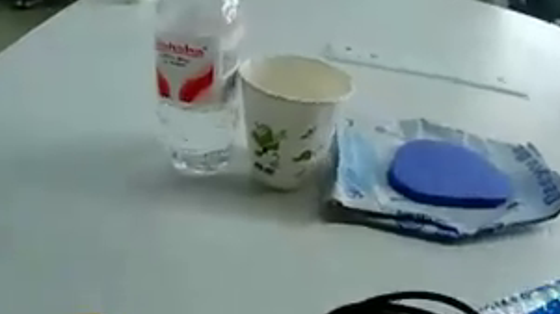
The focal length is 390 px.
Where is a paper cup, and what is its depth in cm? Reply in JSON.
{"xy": [293, 121], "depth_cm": 24.2}
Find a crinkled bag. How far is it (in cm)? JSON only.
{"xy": [534, 188], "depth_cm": 30.9}
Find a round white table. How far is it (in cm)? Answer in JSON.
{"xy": [23, 218], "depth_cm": 21.7}
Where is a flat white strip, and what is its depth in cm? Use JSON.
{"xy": [421, 69], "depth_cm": 50.4}
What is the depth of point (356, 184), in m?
0.28
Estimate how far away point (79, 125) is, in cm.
30.7
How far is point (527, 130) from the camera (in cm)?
42.4
